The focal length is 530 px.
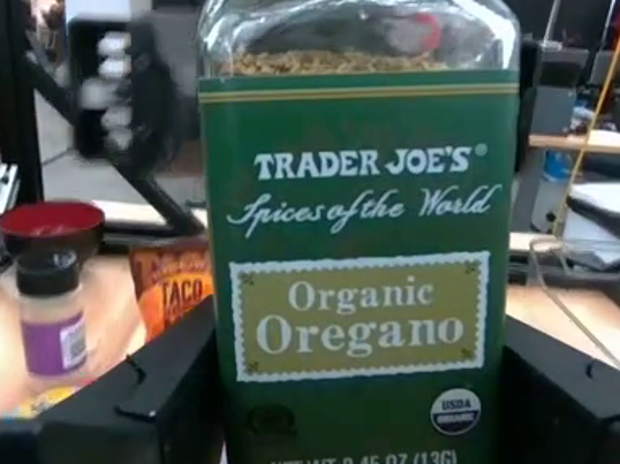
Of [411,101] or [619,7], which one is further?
[619,7]

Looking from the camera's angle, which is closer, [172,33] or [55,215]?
[172,33]

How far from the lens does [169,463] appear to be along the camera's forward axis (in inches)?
2.42

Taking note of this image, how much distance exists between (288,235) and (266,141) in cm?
1.3

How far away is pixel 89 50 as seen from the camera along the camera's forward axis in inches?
7.77

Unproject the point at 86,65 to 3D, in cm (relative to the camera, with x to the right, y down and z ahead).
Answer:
(-8.6, -6.4, 19.7)

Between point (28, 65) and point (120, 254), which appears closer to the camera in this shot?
point (28, 65)

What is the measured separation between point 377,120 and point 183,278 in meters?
0.37

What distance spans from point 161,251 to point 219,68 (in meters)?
0.36

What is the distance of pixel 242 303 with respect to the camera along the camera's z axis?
7.3 centimetres

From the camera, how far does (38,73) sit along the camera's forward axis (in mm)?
566

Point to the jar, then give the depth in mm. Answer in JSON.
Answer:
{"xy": [360, 256], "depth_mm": 72}

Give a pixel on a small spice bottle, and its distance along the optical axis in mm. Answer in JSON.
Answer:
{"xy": [54, 312], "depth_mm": 378}

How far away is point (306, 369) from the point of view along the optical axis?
0.07 m

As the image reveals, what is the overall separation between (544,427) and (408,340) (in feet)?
0.07

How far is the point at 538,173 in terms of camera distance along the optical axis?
256.3 cm

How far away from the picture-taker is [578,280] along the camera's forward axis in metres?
0.65

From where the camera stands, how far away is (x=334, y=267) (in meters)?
0.07

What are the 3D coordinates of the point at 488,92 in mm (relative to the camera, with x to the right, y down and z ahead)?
(23, -18, 70)
